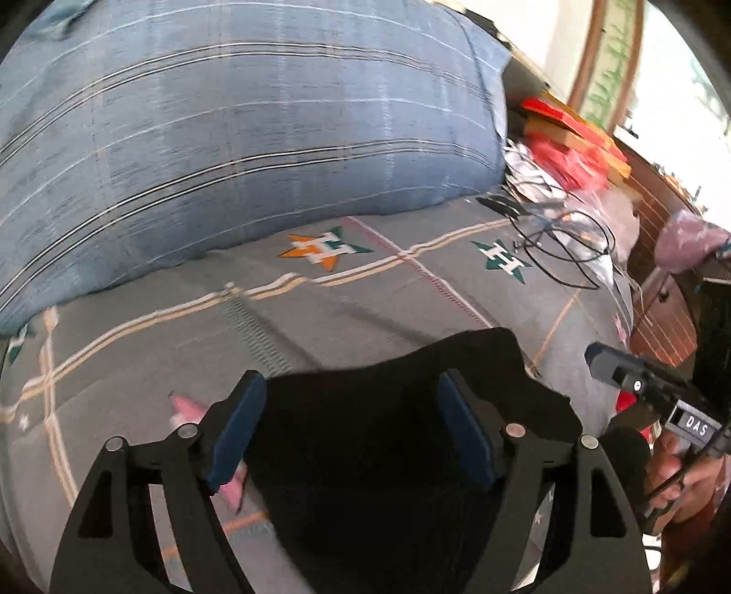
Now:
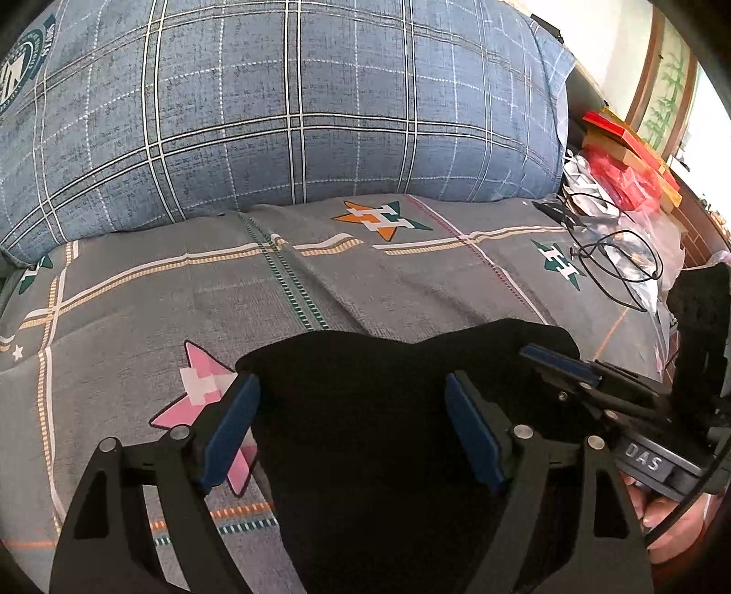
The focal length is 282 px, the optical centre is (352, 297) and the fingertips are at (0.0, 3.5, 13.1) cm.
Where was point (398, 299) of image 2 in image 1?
[345, 330]
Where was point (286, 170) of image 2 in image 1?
[232, 214]
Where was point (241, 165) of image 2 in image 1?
[190, 217]
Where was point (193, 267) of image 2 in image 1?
[163, 324]
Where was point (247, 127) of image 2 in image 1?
[191, 181]
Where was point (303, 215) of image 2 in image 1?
[251, 258]
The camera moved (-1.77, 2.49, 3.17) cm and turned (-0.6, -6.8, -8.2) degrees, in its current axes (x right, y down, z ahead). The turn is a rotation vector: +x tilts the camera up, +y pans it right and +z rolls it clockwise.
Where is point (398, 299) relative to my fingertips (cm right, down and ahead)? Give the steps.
Match in image 1: (345, 330)
Lens distortion: small
Corrected for the turn = (345, 330) rotated by (0.6, 6.8, 8.2) degrees = (374, 328)
Shift in y = 328 - 299 = 29 px
Pixels from centre = 328 - 297 = 31 px
Depth = (focal length * move down - pixels from centre * move ahead) / shift = (282 * 2.49 - 31 * 3.17) / 29 = (702.18 - 98.27) / 29 = 603.91 / 29 = 20.8 cm
Right of the camera = (x - centre x) * depth / focal length = (398 - 352) * 20.8 / 282 = 3.4 cm
Down from the camera = (y - centre y) * depth / focal length = (299 - 297) * 20.8 / 282 = 0.1 cm
Offset = (right, down, depth) - fingertips = (3.4, 0.1, 20.8) - (0.0, 3.5, 13.1) = (3.4, -3.4, 7.7) cm
If I closed now, would that point be between the fingertips? no
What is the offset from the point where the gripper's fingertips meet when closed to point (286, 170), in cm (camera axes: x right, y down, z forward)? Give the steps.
Match in image 1: (232, 214)
Lens distortion: too large to triangulate
Depth by eye ~ 29.9 cm
Right of the camera ~ -7.6 cm
Down from the camera ~ -14.9 cm
Offset = (right, down, depth) - fingertips = (-7.6, -14.9, 29.9) - (0.0, 3.5, 13.1) = (-7.6, -18.4, 16.8) cm
If I closed now, would that point be between the fingertips? no
